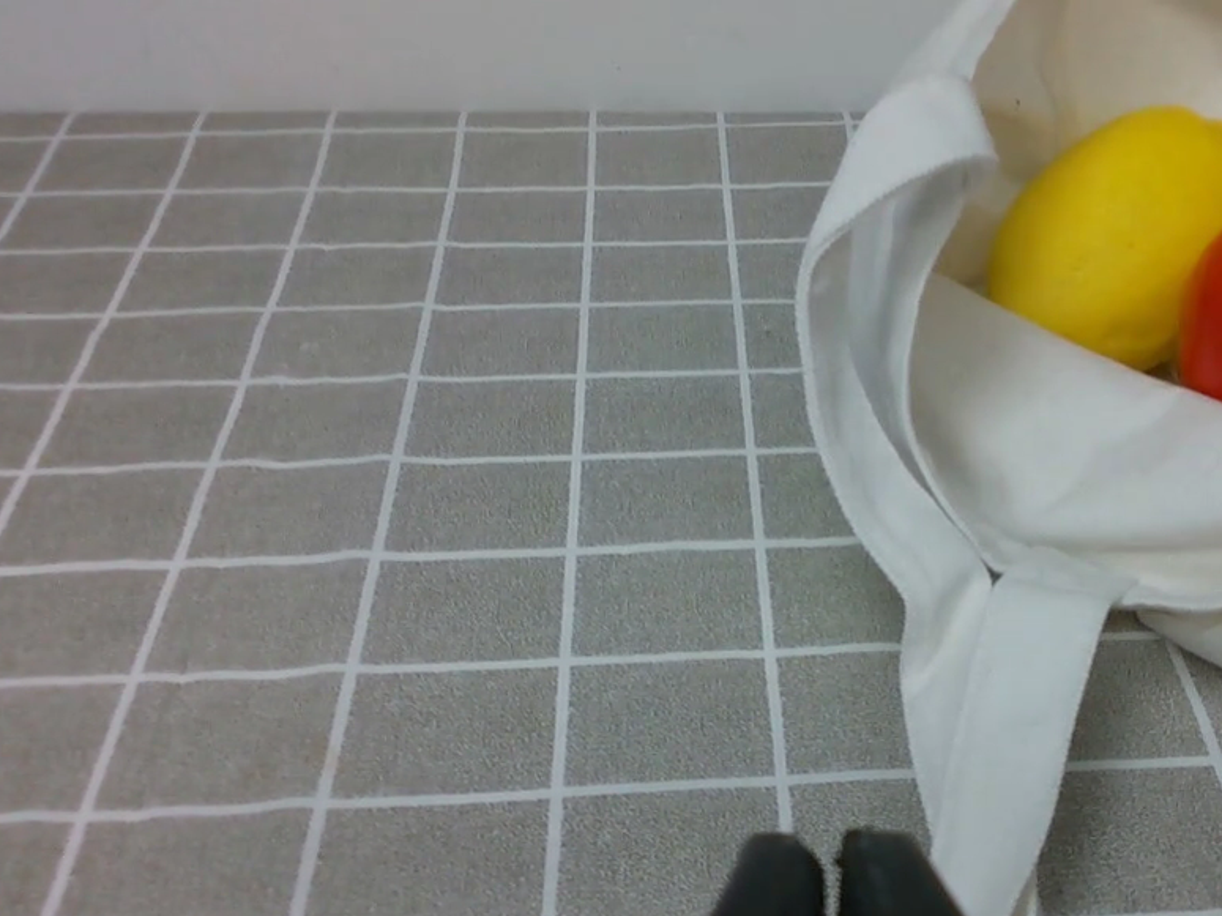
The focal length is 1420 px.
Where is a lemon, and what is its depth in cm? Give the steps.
Position in the image: (1115, 218)
Edges: (1058, 334), (1194, 114)
Size in the image = sqrt((1194 - 1058)^2 + (334 - 114)^2) = 259 px
True size ≈ 7.0 cm
Distance from the camera = focal length * true size / size in the image = 1420 * 7.0 / 259 = 38.4 cm
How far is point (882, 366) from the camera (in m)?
0.308
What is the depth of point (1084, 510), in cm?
32.7
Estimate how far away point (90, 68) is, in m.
0.510
